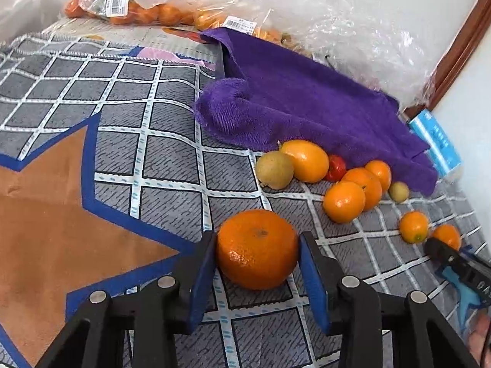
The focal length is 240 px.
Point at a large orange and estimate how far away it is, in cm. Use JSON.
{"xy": [256, 242], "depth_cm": 10.3}
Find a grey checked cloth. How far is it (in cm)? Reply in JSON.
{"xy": [258, 351], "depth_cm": 8.8}
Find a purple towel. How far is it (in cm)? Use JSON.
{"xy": [273, 95], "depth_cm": 25.8}
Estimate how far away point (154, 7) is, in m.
0.28
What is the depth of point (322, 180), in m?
0.20
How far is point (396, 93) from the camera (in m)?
0.50
